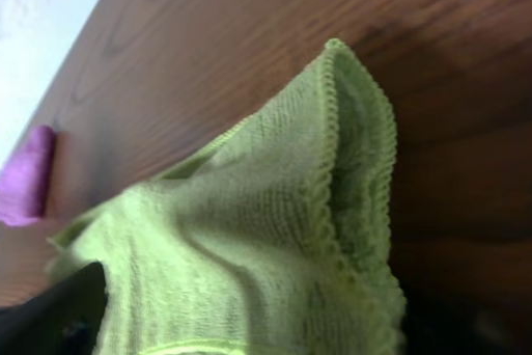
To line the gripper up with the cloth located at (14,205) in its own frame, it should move 11.2 inches left and 6.0 inches down.
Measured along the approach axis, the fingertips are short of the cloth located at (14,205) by 11.7 inches.
